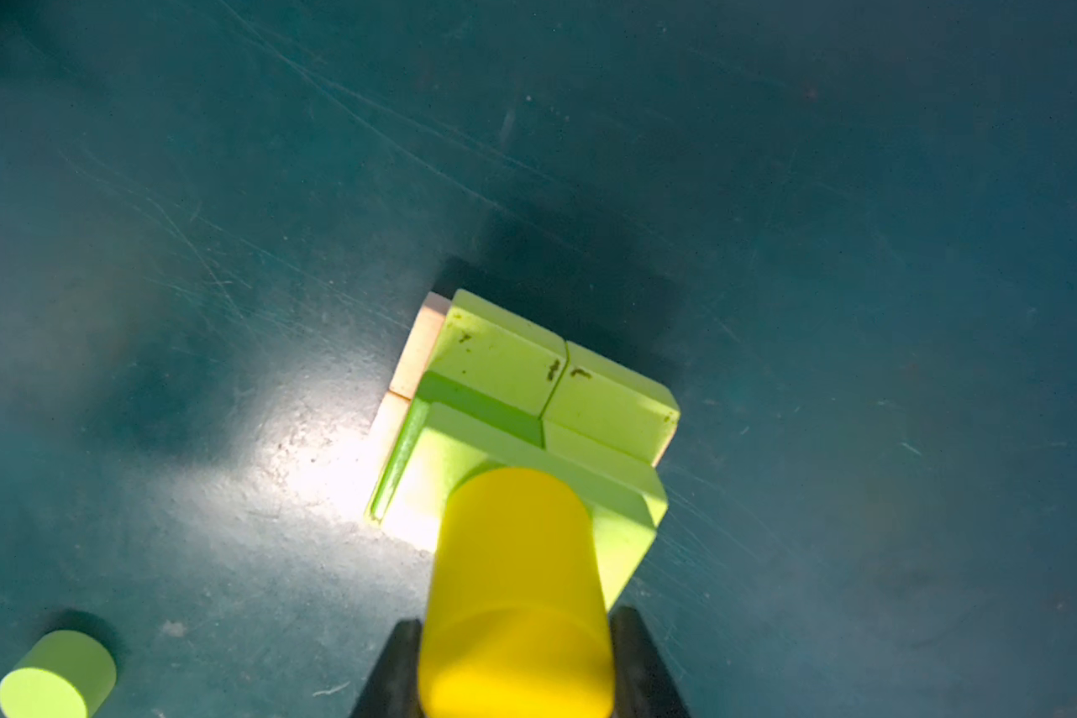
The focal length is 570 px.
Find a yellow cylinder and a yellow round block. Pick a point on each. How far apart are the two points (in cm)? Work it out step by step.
Yellow cylinder: at (514, 683), depth ≈ 7.9 cm
Yellow round block: at (55, 690), depth ≈ 18.7 cm
Offset in the image plane ≈ 16.2 cm
Depth offset = 18.7 - 7.9 = 10.8 cm
Distance = sqrt(offset in the image plane^2 + depth offset^2) = sqrt(16.2^2 + 10.8^2) = 19.5 cm
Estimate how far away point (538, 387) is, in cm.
13.3
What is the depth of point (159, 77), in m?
0.145
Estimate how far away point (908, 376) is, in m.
0.159
